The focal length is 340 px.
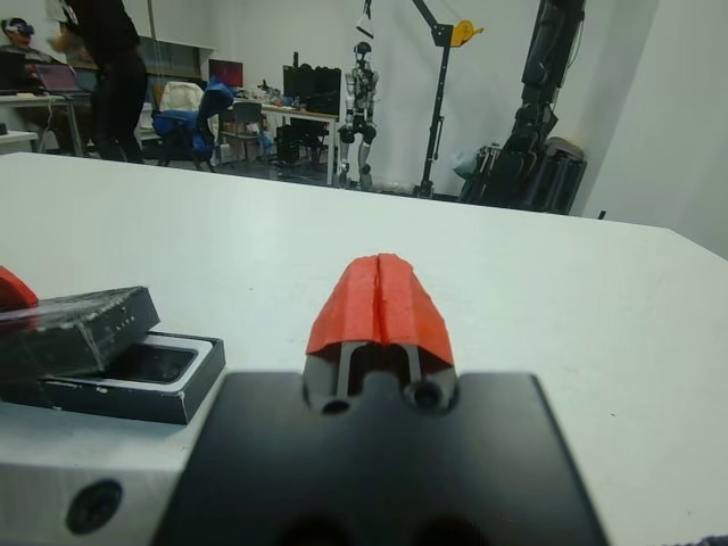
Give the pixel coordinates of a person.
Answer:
[114, 68]

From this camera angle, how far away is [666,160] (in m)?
2.20

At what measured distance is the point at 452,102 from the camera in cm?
284.1

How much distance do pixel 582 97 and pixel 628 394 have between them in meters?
3.22

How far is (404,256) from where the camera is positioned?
417 mm

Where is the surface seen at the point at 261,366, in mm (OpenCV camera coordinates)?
(-76, 48, 225)

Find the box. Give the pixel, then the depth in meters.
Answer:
[125,393], 0.167 meters

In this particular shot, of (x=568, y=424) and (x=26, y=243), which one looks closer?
(x=568, y=424)

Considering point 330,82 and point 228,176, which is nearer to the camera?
point 228,176

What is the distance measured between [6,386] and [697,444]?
0.40 metres

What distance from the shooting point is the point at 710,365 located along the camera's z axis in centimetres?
29.0

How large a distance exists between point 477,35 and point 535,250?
2919mm

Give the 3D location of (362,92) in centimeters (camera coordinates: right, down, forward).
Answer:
(-10.3, -161.0, 269.7)

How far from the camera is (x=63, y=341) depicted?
5.61 inches

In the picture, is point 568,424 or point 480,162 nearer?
point 568,424

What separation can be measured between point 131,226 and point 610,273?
1.985 ft

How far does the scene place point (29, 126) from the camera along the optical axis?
7.438 ft

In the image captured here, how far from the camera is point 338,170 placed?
124.24 inches

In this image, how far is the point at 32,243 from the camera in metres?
0.34
